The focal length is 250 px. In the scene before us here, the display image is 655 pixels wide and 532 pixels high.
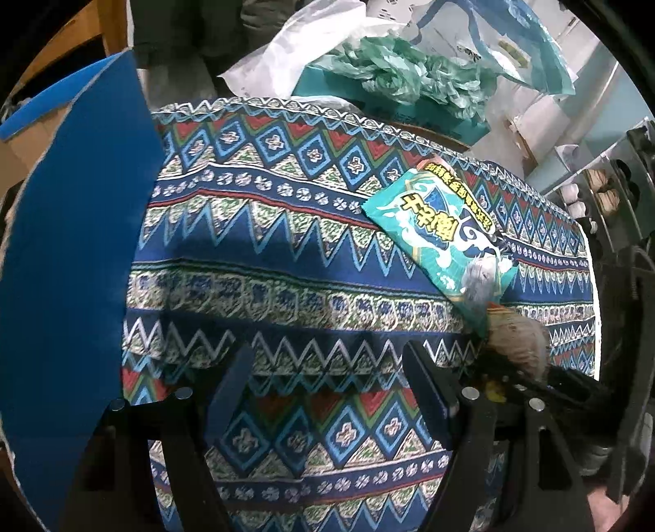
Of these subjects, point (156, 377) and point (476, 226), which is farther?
point (476, 226)

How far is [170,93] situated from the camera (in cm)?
38.9

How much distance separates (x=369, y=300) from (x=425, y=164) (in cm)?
13.4

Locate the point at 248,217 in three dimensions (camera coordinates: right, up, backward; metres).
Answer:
(-0.050, 0.038, -0.155)

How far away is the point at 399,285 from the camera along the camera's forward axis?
188mm

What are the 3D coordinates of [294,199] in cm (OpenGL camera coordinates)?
(-2.3, 5.4, -17.3)

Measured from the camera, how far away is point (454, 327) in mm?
192

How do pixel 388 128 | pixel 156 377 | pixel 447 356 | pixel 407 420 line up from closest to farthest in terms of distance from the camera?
pixel 156 377 → pixel 407 420 → pixel 447 356 → pixel 388 128

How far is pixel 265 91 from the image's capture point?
0.27 m

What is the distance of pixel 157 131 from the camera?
0.14 meters

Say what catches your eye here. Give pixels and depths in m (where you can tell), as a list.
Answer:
- white plastic bag (295, 53)
- blue bin wall (74, 246)
- teal snack bag (442, 237): 0.188 m
- teal box (448, 118): 0.311 m
- yellow snack bag (518, 340): 0.146 m

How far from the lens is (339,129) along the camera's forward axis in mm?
197

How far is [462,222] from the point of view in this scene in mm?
191

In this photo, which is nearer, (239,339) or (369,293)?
(239,339)

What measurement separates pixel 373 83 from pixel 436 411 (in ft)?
1.11

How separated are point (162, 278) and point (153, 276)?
0.01 metres

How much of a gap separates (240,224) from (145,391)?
128mm

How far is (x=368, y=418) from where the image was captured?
0.15m
